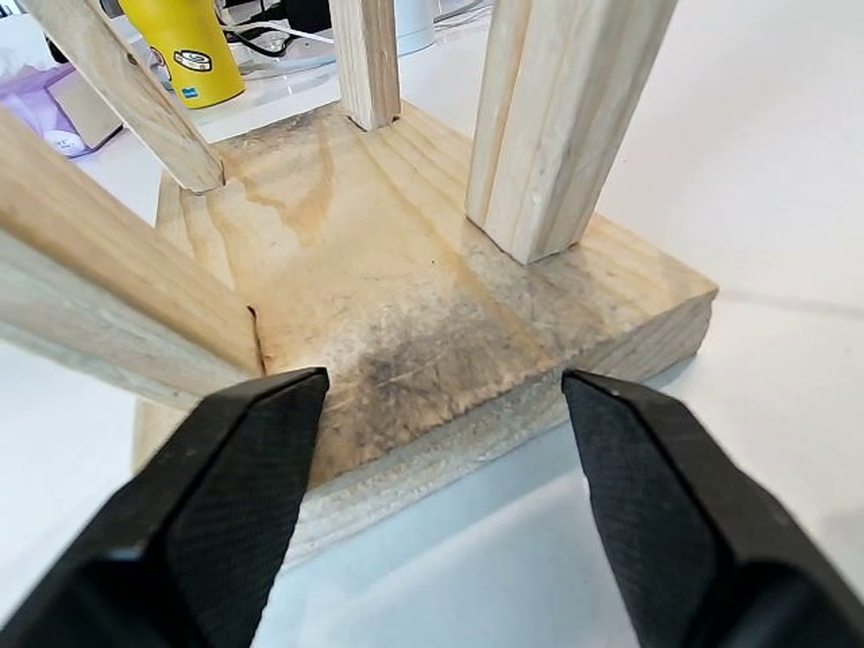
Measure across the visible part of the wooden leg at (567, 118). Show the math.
Actual size ~ 4.4 cm
Edge pixels: (482, 86), (622, 140)
Apparent size = sqrt((622 - 482)**2 + (140 - 86)**2) = 150 px
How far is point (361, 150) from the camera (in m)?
0.222
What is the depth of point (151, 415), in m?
0.100
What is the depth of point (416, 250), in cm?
14.1
